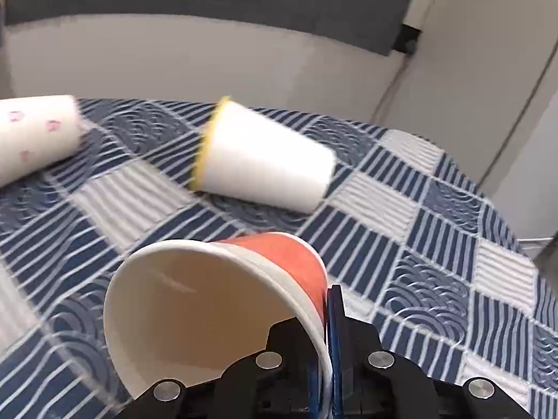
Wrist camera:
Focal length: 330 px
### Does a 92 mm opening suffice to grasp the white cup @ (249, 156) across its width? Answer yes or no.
yes

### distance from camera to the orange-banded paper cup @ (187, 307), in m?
Estimated at 0.109 m.

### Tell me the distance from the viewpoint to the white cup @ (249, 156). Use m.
Approximately 0.209 m.

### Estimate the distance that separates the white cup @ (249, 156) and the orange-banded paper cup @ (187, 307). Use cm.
About 12.2 cm.

